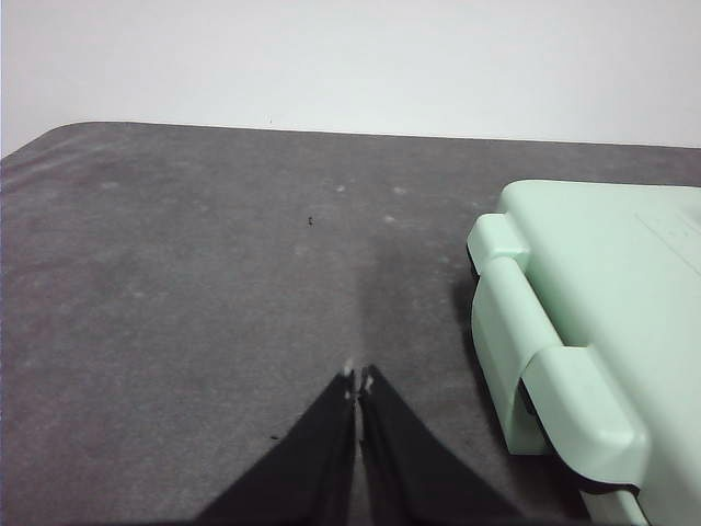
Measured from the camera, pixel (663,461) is sixteen centimetres away.
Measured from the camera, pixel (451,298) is thirty-seven centimetres away.
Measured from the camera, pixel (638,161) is sixty-five centimetres away.
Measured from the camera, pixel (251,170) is fifty-six centimetres away.
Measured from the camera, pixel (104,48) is sixty-three centimetres away.
